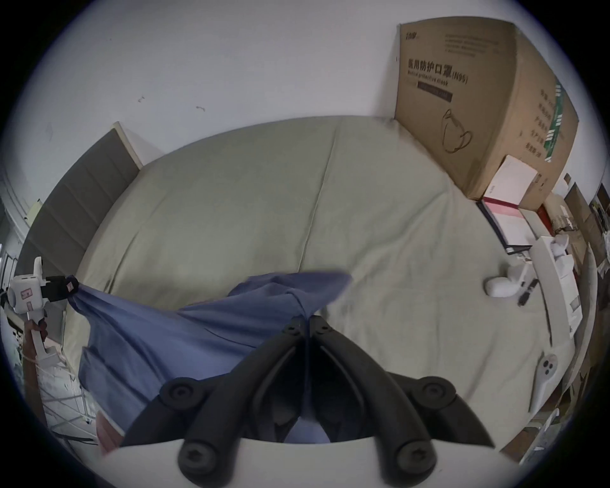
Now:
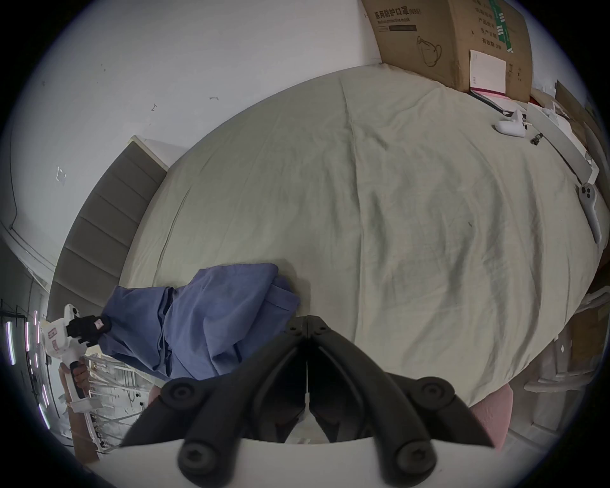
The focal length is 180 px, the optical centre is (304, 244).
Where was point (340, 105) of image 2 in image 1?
[312, 192]
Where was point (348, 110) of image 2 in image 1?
[316, 211]
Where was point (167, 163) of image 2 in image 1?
[142, 160]
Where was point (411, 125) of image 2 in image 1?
[377, 280]
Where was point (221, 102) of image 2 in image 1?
[208, 115]
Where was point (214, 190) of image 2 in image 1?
[152, 263]
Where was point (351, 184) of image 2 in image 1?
hidden
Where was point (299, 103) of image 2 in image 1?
[275, 159]
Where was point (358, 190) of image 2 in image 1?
hidden
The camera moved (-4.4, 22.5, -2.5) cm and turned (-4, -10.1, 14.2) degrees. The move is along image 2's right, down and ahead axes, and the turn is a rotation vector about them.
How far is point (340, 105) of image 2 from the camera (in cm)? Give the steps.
Same point in image 1: (312, 192)
Lens distortion: too large to triangulate
Depth ~ 37.7 cm
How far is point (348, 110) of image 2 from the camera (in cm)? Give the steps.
Same point in image 1: (316, 211)
Lens distortion: too large to triangulate
Depth ~ 34.7 cm
